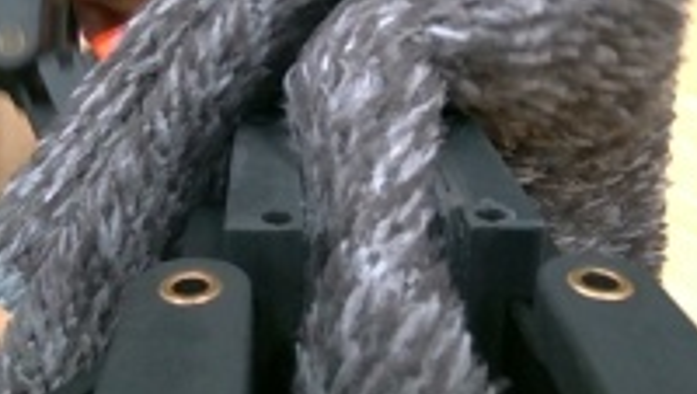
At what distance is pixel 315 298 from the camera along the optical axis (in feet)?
0.247

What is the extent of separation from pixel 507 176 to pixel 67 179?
0.050 meters

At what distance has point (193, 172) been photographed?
0.290 ft

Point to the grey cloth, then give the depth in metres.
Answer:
[458, 40], 0.084 metres

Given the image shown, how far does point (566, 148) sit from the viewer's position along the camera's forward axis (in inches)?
3.90

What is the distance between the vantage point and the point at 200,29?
8.5 centimetres

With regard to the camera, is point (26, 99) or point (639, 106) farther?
point (26, 99)

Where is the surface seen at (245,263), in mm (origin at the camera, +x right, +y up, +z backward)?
(-10, -6, -75)

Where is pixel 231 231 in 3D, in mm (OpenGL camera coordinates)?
(-12, -3, -74)

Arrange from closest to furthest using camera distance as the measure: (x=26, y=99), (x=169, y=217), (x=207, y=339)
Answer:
(x=207, y=339)
(x=169, y=217)
(x=26, y=99)

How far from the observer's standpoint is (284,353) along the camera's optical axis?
0.076 meters

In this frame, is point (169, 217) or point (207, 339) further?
point (169, 217)

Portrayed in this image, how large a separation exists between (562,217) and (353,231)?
1.60 inches

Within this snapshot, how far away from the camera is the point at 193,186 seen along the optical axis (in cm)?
8.9

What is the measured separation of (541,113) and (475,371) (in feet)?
0.117

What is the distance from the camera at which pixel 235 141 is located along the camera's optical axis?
0.292 feet

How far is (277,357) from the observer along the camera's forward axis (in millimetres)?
76

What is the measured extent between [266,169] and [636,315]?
0.126 ft
